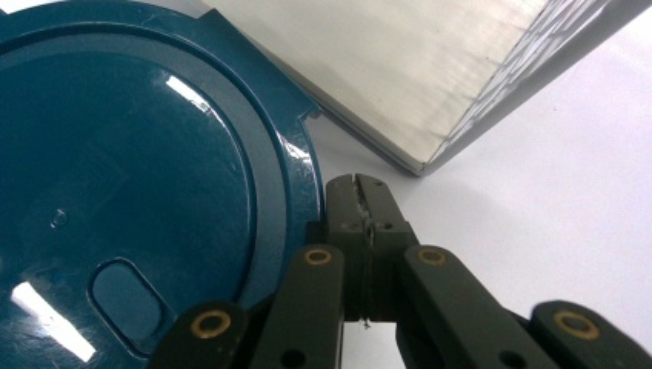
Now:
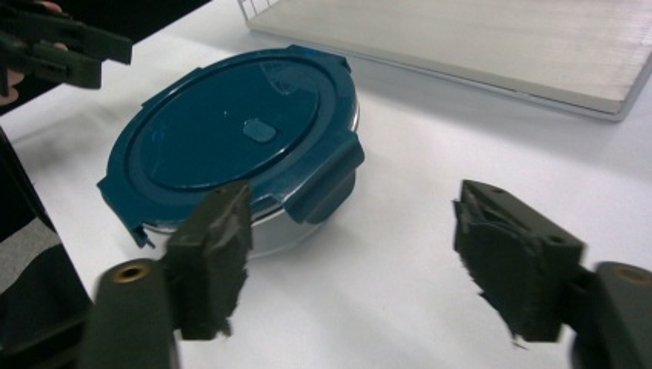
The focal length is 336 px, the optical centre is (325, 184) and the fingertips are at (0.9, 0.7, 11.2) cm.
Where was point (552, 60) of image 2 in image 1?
[383, 64]
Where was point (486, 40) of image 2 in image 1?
out of view
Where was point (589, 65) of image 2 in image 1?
[418, 83]
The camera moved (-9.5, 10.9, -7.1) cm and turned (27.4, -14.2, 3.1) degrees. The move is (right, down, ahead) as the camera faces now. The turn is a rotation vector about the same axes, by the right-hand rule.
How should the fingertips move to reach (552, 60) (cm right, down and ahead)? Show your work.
In image 1: (383, 64)
Lens distortion: small
With the camera's turn undone = (383, 64) rotated by (-27.4, 14.2, -3.1) degrees = (468, 223)
Shift in y = 223 - 60 = 163 px
Pixels from centre = 223 - 184 = 39 px
Depth = (focal length * move down - pixels from centre * move ahead) / shift = (336 * 10.9 - 39 * (-7.1)) / 163 = (3662.4 - (-276.9)) / 163 = 3939.3 / 163 = 24.2 cm
Right of the camera: about 16.6 cm
Down from the camera: about -9.0 cm
Offset = (right, down, depth) - fingertips = (16.6, -9.0, 24.2) - (0.9, 0.7, 11.2) = (15.7, -9.7, 13.0) cm
Would the fingertips close on that exact spot? no
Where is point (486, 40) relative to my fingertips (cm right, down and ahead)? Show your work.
In image 1: out of view, so can't triangulate
Depth by eye: about 28.0 cm
Right of the camera: about 13.6 cm
Down from the camera: about -12.1 cm
Offset = (right, down, depth) - fingertips = (13.6, -12.1, 28.0) - (0.9, 0.7, 11.2) = (12.7, -12.8, 16.8) cm
Would the fingertips close on that exact spot? no
